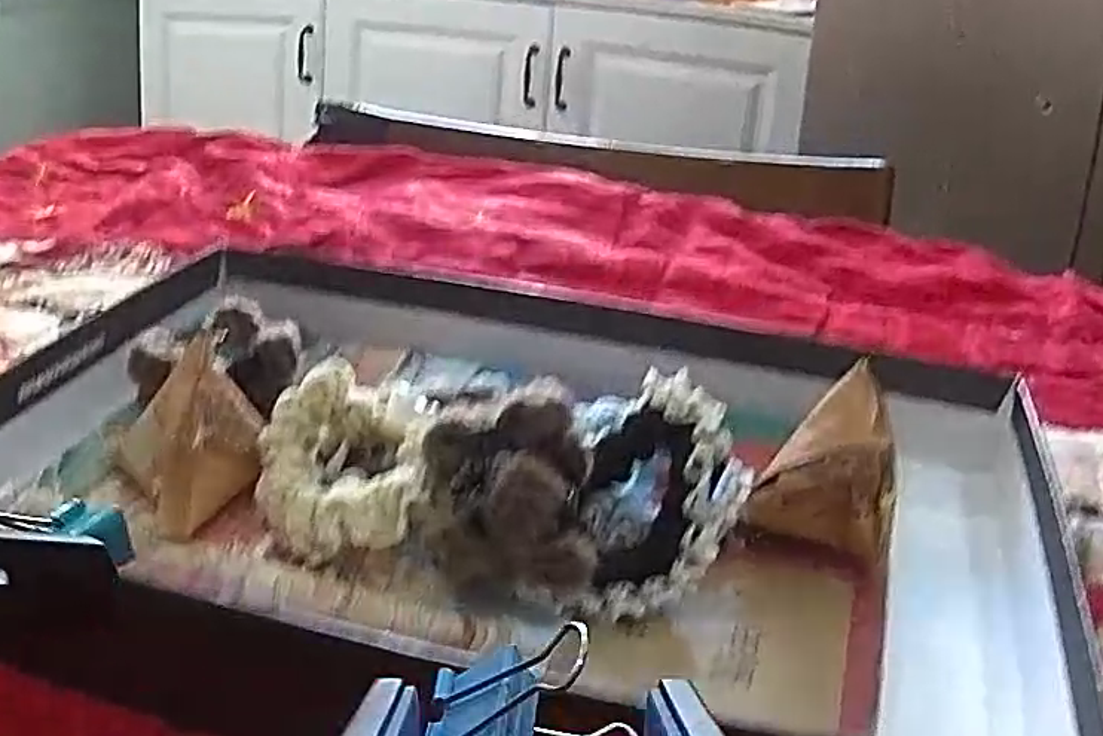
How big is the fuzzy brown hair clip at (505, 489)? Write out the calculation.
Actual size: about 5.0 cm
Endpoints: (499, 401), (513, 587)
Apparent size = sqrt((513 - 499)^2 + (587 - 401)^2) = 187 px
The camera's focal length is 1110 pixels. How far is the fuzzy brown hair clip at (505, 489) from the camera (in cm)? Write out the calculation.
Depth = focal length * actual size / apparent size = 1110 * 5.0 / 187 = 29.7 cm
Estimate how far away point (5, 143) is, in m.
1.973
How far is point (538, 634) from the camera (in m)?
0.285
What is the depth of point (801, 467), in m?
0.310
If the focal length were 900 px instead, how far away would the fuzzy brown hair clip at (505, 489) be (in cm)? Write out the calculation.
Depth = focal length * actual size / apparent size = 900 * 5.0 / 187 = 24.1 cm
